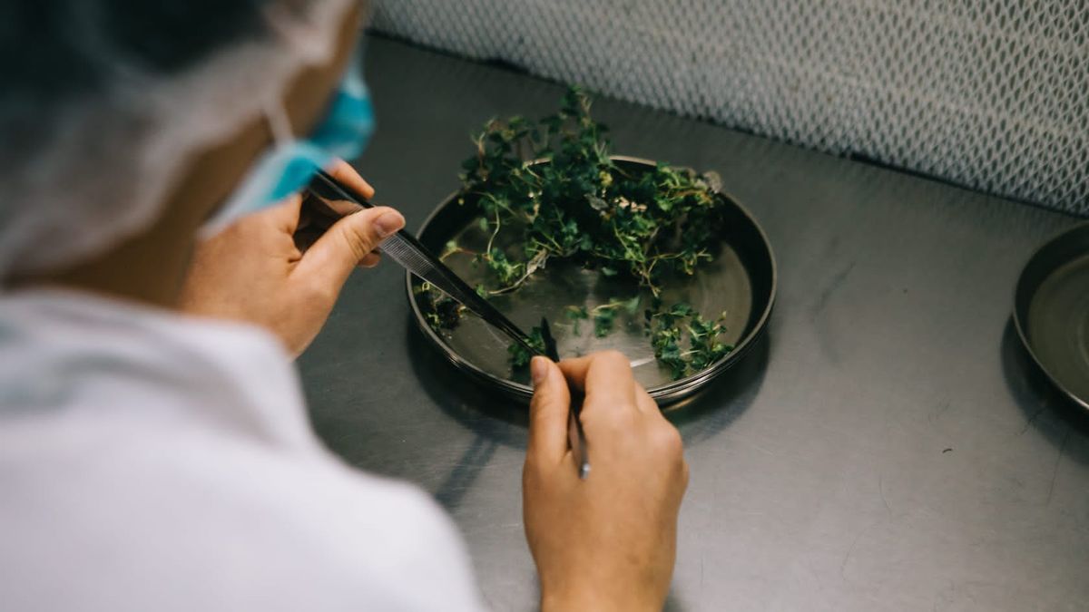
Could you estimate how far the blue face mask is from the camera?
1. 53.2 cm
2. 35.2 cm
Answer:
1
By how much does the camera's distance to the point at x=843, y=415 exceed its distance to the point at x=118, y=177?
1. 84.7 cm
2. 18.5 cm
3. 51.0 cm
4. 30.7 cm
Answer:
4
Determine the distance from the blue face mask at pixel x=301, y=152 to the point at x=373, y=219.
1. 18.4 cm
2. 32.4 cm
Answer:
1
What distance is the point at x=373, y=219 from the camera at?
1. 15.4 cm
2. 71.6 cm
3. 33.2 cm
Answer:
2
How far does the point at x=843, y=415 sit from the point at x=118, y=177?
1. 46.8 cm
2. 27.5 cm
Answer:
1
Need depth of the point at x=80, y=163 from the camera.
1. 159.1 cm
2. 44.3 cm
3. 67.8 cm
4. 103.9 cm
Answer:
2
